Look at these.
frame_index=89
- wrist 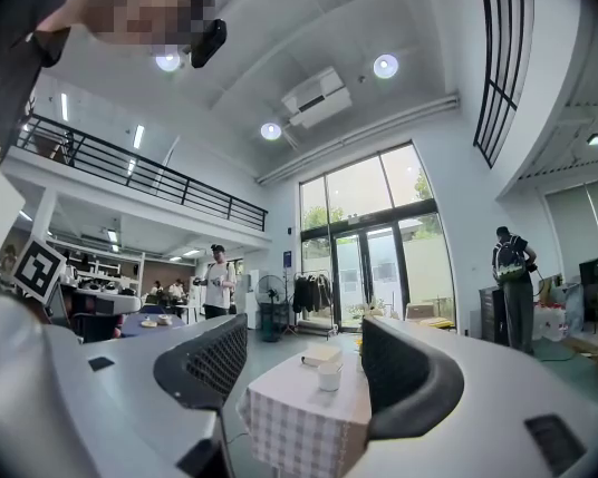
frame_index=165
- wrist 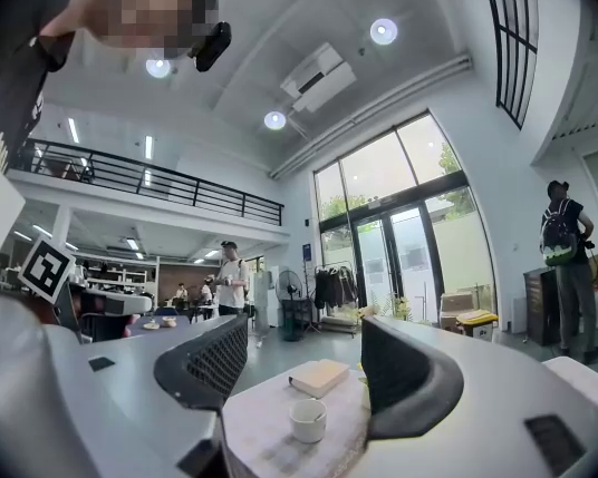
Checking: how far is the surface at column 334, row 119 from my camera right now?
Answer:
3.8m
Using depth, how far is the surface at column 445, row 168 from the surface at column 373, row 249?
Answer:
2.1m
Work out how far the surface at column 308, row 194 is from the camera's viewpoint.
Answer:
4.5m
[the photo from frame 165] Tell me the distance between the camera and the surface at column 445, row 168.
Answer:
2.4m
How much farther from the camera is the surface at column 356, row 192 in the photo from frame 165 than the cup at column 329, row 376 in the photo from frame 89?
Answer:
3.2m
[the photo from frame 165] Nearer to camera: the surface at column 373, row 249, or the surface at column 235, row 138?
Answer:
the surface at column 373, row 249
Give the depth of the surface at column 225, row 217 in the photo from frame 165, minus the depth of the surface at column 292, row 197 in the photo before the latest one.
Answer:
-1.4m
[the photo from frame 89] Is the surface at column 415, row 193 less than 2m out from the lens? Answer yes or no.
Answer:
no
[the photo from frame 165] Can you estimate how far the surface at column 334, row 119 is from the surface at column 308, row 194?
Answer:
2.2m
